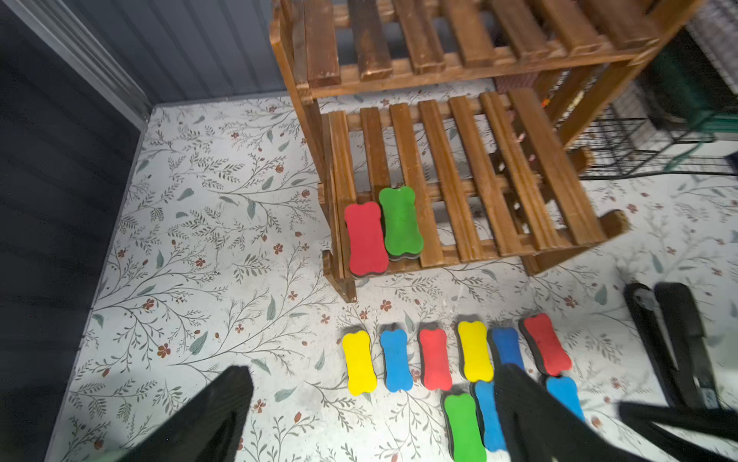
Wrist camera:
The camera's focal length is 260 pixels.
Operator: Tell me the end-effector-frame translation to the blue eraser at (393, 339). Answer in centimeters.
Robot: It's 3.4 cm right, 19.9 cm down and 19.4 cm forward.
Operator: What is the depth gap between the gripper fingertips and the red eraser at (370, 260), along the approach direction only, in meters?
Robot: Approx. 0.143 m.
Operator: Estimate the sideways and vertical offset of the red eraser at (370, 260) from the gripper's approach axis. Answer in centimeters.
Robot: In the gripper's frame, pointing the fingers straight at the red eraser at (370, 260) calls for a shift of 0.2 cm right and 4.5 cm down.
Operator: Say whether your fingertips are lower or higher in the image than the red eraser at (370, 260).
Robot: In the image, the fingertips appear lower than the red eraser at (370, 260).
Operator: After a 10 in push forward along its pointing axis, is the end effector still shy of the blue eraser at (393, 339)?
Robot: no
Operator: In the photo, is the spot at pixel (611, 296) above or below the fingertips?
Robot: The spot at pixel (611, 296) appears above the fingertips in the photo.
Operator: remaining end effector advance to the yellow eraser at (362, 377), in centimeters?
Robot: 16.0 cm along the approach axis.
